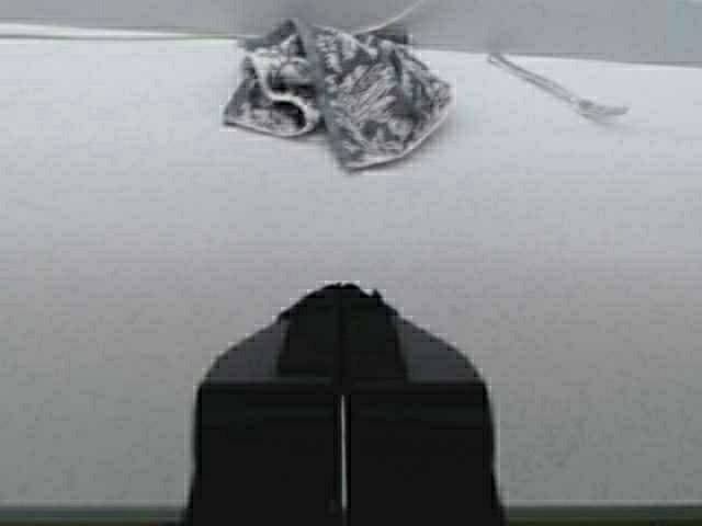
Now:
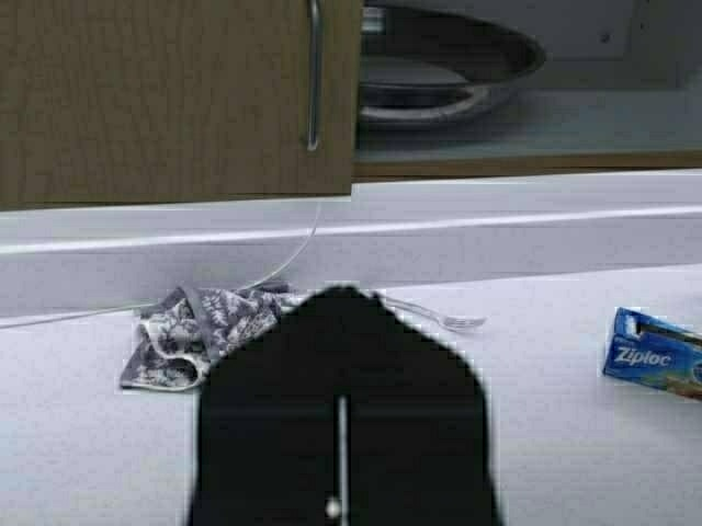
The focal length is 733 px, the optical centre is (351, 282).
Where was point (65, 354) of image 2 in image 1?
[164, 78]
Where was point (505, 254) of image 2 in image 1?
[661, 35]
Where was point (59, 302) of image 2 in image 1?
[159, 19]
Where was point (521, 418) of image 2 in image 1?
[649, 223]
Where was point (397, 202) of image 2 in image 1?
out of view
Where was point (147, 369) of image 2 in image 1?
[252, 108]
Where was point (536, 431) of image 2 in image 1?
[663, 239]
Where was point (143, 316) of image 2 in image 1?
[248, 48]
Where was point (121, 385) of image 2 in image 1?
[224, 121]
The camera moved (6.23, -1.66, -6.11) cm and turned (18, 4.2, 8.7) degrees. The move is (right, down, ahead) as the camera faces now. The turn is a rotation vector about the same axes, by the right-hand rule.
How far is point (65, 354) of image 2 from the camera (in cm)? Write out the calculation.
Match in image 1: (164, 78)
Lens distortion: small
With the camera's turn undone = (164, 78) rotated by (-18, -4.2, -8.7) degrees = (101, 345)
Shift in x = 101 − 65 = 36 px
Pixels from centre = 101 − 351 = -250 px
Depth = (focal length × move right − pixels from centre × move ahead) ÷ shift = (733 × 6.23 − (-250) × (-6.11)) ÷ 36 = (4566.59 − 1527.5) ÷ 36 = 3039.09 ÷ 36 = 84.4 cm
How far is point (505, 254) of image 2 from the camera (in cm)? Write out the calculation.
Match in image 1: (661, 35)
Lens distortion: small
With the camera's turn undone = (661, 35) rotated by (-18, -4.2, -8.7) degrees = (563, 241)
Shift in x = 563 − 505 = 58 px
Pixels from centre = 563 − 351 = 212 px
Depth = (focal length × move right − pixels from centre × move ahead) ÷ shift = (733 × 6.23 − 212 × (-6.11)) ÷ 58 = (4566.59 − (-1295.32)) ÷ 58 = 5861.91 ÷ 58 = 101.1 cm
